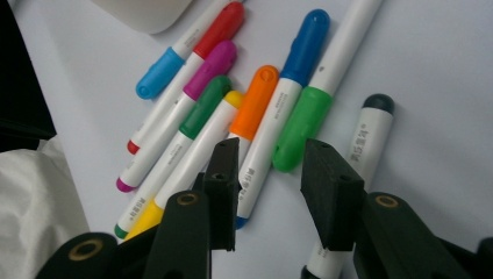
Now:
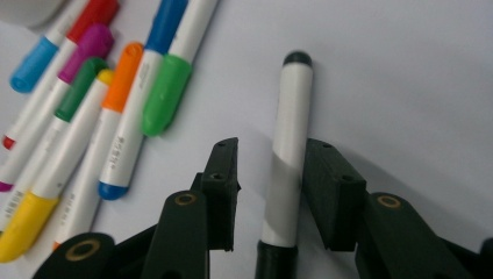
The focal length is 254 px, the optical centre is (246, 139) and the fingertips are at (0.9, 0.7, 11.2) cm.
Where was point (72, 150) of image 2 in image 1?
[194, 168]
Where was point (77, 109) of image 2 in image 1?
[202, 128]
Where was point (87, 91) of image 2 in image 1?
[214, 111]
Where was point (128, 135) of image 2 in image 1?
[258, 167]
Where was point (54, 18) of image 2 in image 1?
[175, 25]
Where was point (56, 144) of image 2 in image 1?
[178, 159]
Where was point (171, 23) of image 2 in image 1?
[311, 51]
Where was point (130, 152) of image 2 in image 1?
[257, 184]
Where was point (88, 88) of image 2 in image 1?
[215, 108]
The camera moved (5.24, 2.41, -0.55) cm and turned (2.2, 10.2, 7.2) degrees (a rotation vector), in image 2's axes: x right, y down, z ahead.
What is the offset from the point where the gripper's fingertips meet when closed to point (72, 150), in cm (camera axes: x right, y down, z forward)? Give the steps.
In image 1: (194, 168)
Lens distortion: small
Without the rotation = (194, 168) rotated by (-2.2, -10.2, -7.2) degrees = (149, 189)
Parallax in x = 149 − 72 = 77 px
Pixels from centre = 149 − 246 = -97 px
Depth = (focal length × move right − pixels from centre × move ahead) ÷ parallax = (254 × 5.24 − (-97) × (-0.55)) ÷ 77 = (1330.96 − 53.35) ÷ 77 = 1277.61 ÷ 77 = 16.6 cm
Right of the camera = (x − centre x) × depth ÷ focal length = (72 − 246) × 16.6 ÷ 254 = -11.4 cm
Down from the camera = (y − centre y) × depth ÷ focal length = (150 − 139) × 16.6 ÷ 254 = 0.7 cm
Offset = (right, down, depth) − fingertips = (-11.4, 0.7, 16.6) − (0.9, 0.7, 11.2) = (-12.3, 0.0, 5.4) cm
Between the fingers? no
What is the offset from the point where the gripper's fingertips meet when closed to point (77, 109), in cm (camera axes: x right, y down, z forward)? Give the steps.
In image 1: (202, 128)
Lens distortion: small
Without the rotation = (202, 128) rotated by (-2.2, -10.2, -7.2) degrees = (153, 146)
Parallax in x = 153 − 77 = 76 px
Pixels from centre = 153 − 246 = -93 px
Depth = (focal length × move right − pixels from centre × move ahead) ÷ parallax = (254 × 5.24 − (-93) × (-0.55)) ÷ 76 = (1330.96 − 51.15) ÷ 76 = 1279.81 ÷ 76 = 16.8 cm
Right of the camera = (x − centre x) × depth ÷ focal length = (77 − 246) × 16.8 ÷ 254 = -11.2 cm
Down from the camera = (y − centre y) × depth ÷ focal length = (109 − 139) × 16.8 ÷ 254 = -2.0 cm
Offset = (right, down, depth) − fingertips = (-11.2, -2.0, 16.8) − (0.9, 0.7, 11.2) = (-12.1, -2.7, 5.6) cm
Between the fingers? no
